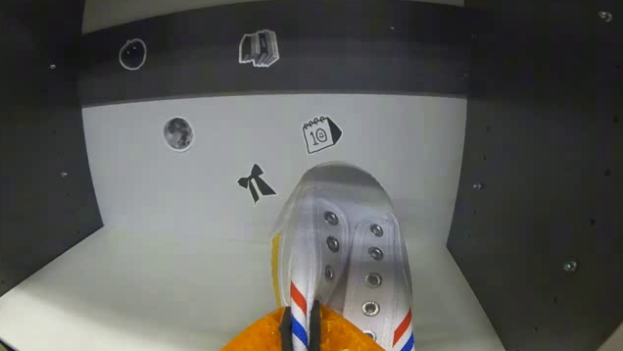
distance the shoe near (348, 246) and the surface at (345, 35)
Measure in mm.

Approximately 246 mm.

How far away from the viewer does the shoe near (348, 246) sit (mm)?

Approximately 161 mm.

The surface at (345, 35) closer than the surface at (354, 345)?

No.

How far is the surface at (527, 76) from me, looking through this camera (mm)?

Approximately 186 mm.

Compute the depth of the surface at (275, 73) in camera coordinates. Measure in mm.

Approximately 312 mm.

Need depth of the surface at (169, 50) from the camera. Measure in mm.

Approximately 309 mm.

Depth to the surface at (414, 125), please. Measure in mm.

Approximately 322 mm.

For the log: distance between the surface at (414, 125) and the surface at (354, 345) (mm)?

Approximately 274 mm.

